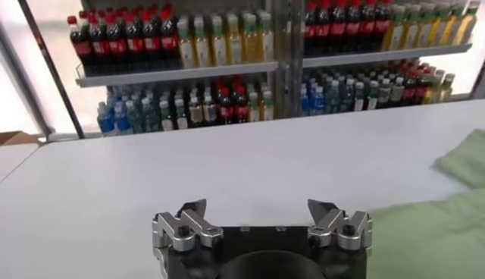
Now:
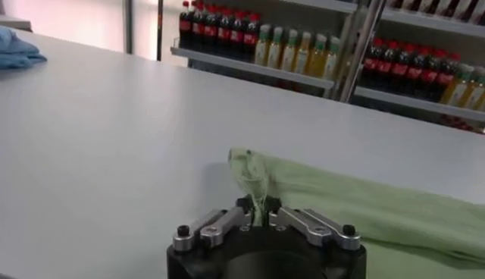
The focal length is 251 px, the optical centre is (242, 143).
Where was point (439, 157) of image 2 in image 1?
[470, 178]
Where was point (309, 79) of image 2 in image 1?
[250, 67]
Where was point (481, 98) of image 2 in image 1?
[417, 35]
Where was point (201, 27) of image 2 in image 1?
[105, 45]
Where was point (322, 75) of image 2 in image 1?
[262, 58]
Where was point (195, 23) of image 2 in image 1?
[95, 42]
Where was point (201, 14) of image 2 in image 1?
[99, 28]
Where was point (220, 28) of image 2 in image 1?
[130, 39]
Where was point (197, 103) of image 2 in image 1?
[149, 233]
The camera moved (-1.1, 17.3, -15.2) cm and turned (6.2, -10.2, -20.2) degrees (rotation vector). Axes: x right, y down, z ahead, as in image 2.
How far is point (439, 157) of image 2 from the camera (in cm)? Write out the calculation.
Same point in image 1: (470, 178)
Lens distortion: small
Corrected for the turn = (470, 178) rotated by (-6.2, 10.2, 20.2) degrees = (540, 323)
Parallax in y = 323 - 157 = 166 px
Pixels from centre = 323 - 143 = 180 px
Depth = (focal length * move down - pixels from centre * move ahead) / parallax = (251 * 17.3 - 180 * (-15.2)) / 166 = (4342.3 - (-2736)) / 166 = 7078.3 / 166 = 42.6 cm
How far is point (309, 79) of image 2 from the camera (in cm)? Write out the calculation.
Same point in image 1: (250, 67)
Lens distortion: small
Corrected for the turn = (250, 67) rotated by (-6.2, 10.2, 20.2) degrees = (315, 109)
Parallax in y = 109 - 79 = 30 px
Pixels from centre = 109 - 143 = -34 px
Depth = (focal length * move down - pixels from centre * move ahead) / parallax = (251 * 17.3 - (-34) * (-15.2)) / 30 = (4342.3 - 516.8) / 30 = 3825.5 / 30 = 127.5 cm
